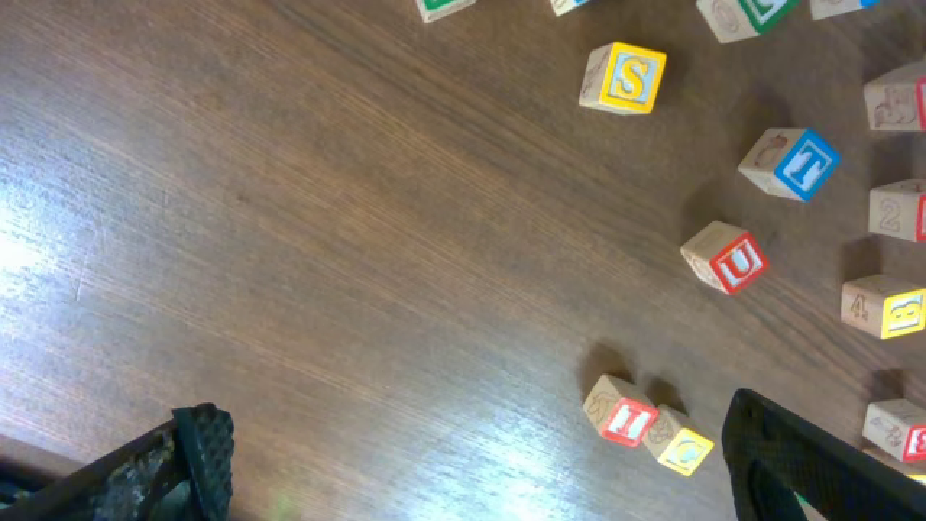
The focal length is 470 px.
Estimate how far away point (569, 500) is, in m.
0.354
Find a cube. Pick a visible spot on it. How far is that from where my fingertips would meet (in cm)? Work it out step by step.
Where the fingertips would meet: at (458, 427), depth ≈ 9.5 cm
Cube: at (789, 164), depth ≈ 26.4 cm
Forward = object depth - fingertip depth = 26.4 - 9.5 = 16.9 cm
Right of the fingertips ≈ 18.6 cm
Down from the fingertips ≈ -8.9 cm
Total distance = sqrt(forward^2 + right^2 + down^2) = sqrt(16.9^2 + 18.6^2 + (-8.9)^2) = 26.7 cm
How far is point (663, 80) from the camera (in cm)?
27.2
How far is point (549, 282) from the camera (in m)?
0.301
